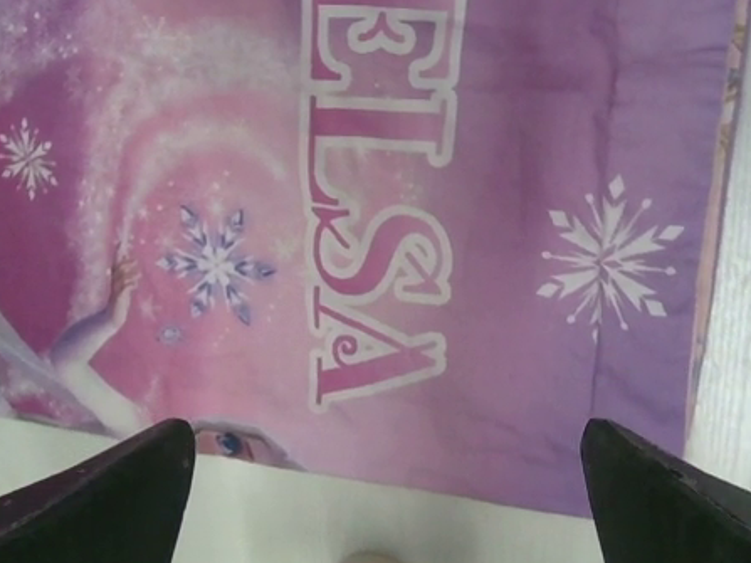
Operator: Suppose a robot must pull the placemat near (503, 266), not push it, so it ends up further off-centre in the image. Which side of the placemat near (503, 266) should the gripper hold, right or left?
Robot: Right
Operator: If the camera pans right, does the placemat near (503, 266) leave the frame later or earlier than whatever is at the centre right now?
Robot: Later
